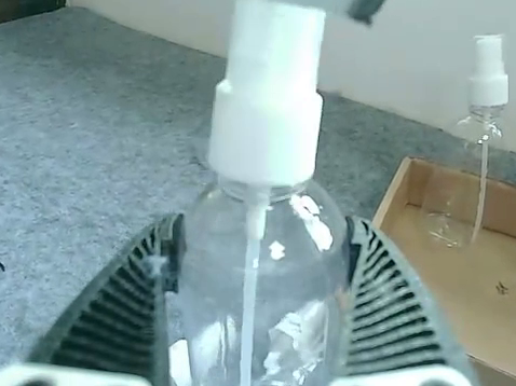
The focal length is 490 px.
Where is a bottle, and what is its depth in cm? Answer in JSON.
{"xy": [453, 205], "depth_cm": 35.6}
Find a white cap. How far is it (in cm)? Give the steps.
Pixel: (489, 77)
Edges: (488, 36), (488, 106)
Apparent span = 106 - 36 = 70 px
True span ~ 4.1 cm
Distance = focal length * true span / apparent span = 490 * 4.1 / 70 = 28.7 cm
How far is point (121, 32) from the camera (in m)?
0.664
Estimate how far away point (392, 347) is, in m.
0.084
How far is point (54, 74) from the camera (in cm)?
54.4
